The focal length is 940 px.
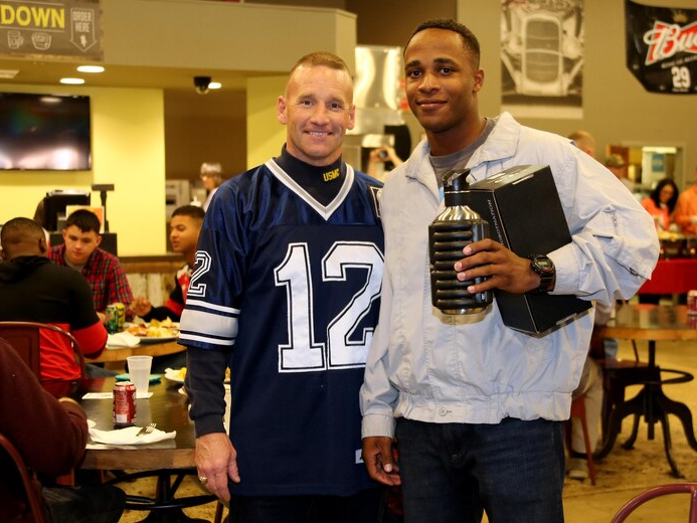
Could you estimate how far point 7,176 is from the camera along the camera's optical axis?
36.0ft

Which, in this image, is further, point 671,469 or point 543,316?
point 671,469

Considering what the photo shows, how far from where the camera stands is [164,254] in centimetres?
998

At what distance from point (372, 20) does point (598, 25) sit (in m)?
3.45

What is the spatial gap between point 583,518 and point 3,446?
10.3 ft

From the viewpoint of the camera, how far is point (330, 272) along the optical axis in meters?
2.26

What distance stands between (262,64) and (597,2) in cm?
649

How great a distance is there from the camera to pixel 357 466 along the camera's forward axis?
2279 millimetres

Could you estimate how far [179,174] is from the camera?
17.6m

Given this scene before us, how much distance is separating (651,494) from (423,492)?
0.48 m

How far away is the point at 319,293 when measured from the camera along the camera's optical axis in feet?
7.39

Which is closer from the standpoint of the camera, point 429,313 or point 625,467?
point 429,313

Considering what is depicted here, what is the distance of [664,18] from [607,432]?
1071 centimetres

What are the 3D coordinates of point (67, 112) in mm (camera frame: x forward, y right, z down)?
(10949, -3240, -1725)

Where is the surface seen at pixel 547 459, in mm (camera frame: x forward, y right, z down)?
(1995, 423, 420)

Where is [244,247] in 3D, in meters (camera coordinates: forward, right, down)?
(2.25, -0.25, -0.03)

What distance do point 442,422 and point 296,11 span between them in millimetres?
8734

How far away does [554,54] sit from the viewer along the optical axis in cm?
1390

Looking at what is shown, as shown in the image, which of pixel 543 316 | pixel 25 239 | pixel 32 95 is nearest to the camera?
pixel 543 316

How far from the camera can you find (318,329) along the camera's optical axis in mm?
2242

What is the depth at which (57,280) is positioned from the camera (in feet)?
14.1

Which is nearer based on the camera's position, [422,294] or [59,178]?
[422,294]

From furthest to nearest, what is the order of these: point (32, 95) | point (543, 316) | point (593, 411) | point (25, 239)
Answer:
point (32, 95)
point (593, 411)
point (25, 239)
point (543, 316)
